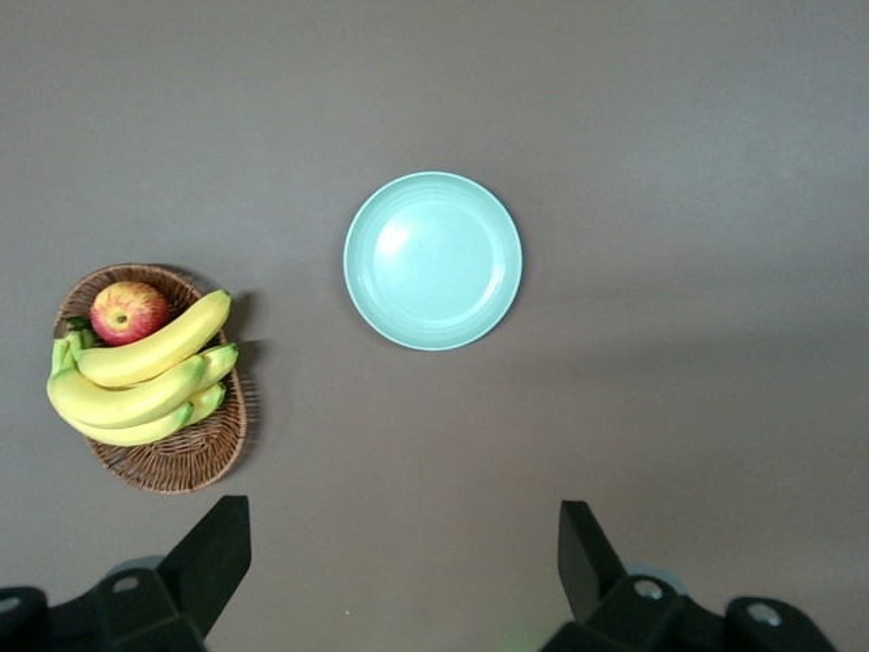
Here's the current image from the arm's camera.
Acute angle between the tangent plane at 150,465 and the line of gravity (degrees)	61
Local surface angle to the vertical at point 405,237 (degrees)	89
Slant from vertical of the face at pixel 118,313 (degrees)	82
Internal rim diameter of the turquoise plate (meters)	0.19
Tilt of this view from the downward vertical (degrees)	9
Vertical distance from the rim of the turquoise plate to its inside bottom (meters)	0.02
